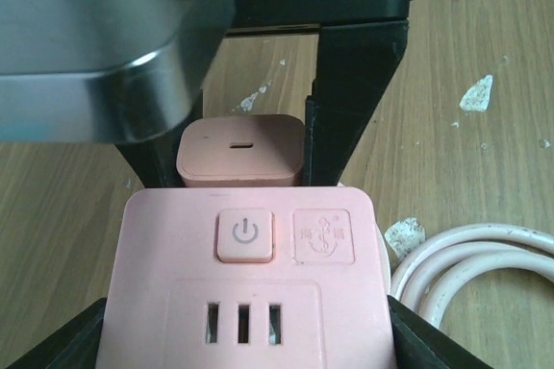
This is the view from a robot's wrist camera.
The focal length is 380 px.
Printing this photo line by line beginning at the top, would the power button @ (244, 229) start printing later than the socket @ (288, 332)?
no
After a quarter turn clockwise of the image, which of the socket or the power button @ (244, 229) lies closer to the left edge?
the socket
